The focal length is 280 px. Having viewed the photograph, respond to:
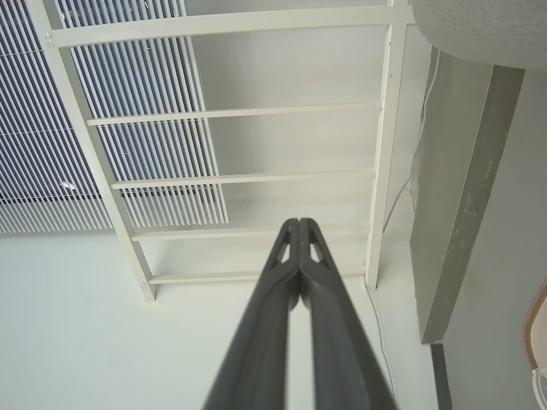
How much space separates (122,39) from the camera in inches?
27.25

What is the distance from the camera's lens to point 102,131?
83.2 centimetres

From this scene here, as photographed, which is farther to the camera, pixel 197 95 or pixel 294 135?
pixel 294 135

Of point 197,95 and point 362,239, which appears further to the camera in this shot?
point 362,239

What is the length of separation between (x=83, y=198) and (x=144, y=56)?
0.679m

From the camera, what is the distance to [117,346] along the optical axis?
1059 millimetres

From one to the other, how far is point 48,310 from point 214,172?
91.7cm

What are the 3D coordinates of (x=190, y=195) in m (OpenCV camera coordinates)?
(-0.276, -0.032, 0.948)

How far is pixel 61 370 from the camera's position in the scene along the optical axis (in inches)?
41.50

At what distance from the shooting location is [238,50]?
2.913 feet

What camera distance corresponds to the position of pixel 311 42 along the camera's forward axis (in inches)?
33.99

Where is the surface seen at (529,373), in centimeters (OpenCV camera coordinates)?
(56.2, 37.1, 55.0)

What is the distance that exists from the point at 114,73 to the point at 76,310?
0.918m

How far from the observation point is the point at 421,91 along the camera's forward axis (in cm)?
86.7

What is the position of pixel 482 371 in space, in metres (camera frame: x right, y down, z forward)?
(0.589, 0.471, 0.725)

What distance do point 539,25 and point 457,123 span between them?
598 millimetres

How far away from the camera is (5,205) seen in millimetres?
1177

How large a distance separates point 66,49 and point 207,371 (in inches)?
42.31

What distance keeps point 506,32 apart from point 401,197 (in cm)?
94.0

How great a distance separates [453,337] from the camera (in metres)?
0.876

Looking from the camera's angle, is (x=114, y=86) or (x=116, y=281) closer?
(x=114, y=86)
